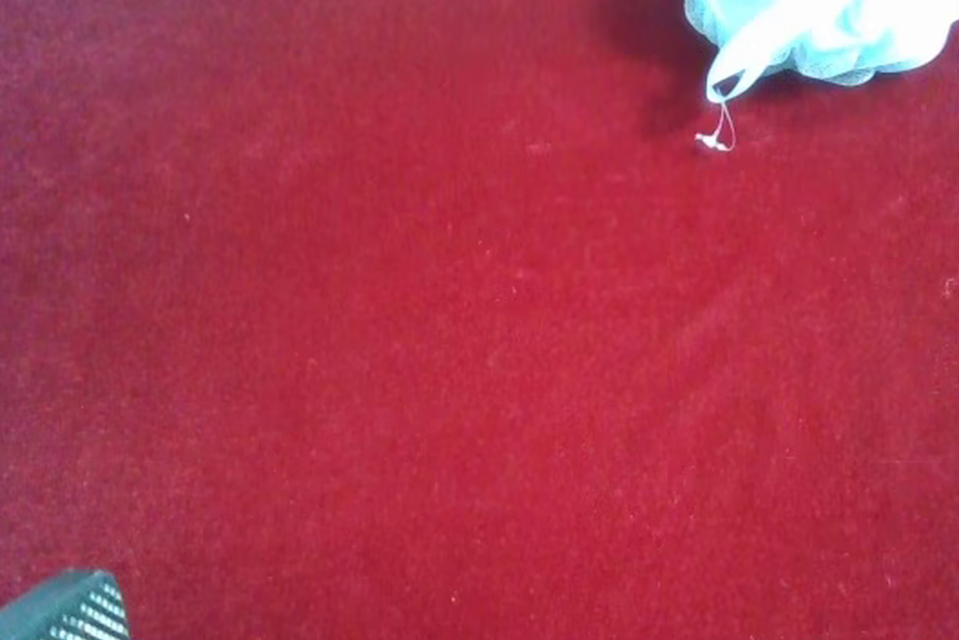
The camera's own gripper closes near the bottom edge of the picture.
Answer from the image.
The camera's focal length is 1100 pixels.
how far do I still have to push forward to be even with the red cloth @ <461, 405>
27.9 cm
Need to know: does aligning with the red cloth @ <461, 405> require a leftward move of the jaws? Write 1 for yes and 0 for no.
1
